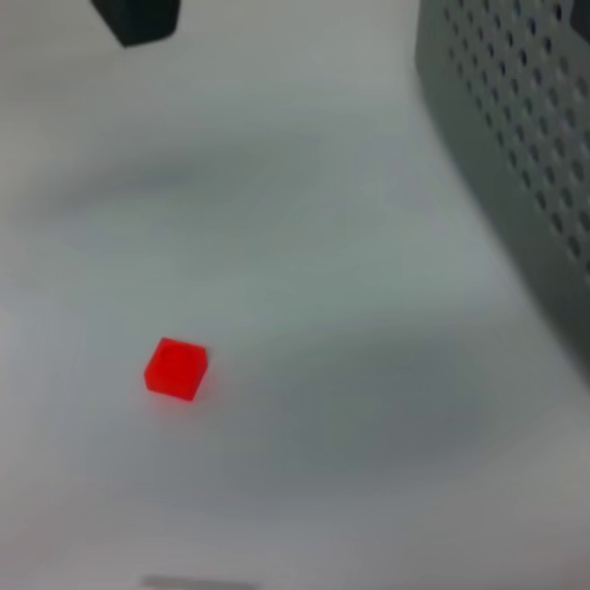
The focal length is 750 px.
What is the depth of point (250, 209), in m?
0.291
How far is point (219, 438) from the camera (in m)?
0.228
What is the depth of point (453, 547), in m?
0.205
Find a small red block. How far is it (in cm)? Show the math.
Pixel: (177, 369)
Endpoints: (149, 360), (203, 376)
Apparent size = √((203 - 149)² + (376 - 360)²) = 56 px
Real size ≈ 1.8 cm
Depth = focal length × real size / apparent size = 750 × 1.8 / 56 = 24.1 cm
